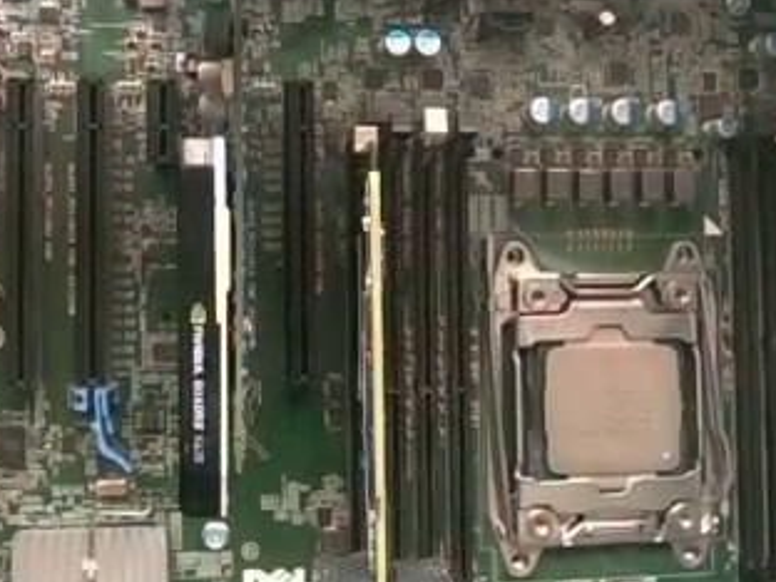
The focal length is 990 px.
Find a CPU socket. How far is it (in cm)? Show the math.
Position in the image: (605, 446)
Opposite edges: (606, 274), (606, 545)
Size in pixels = 545 - 274 = 271 px
True size ~ 8.3 cm
Distance = focal length * true size / size in pixels = 990 * 8.3 / 271 = 30.3 cm
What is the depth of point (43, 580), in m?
0.278
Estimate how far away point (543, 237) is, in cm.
31.0
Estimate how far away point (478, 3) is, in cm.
31.0
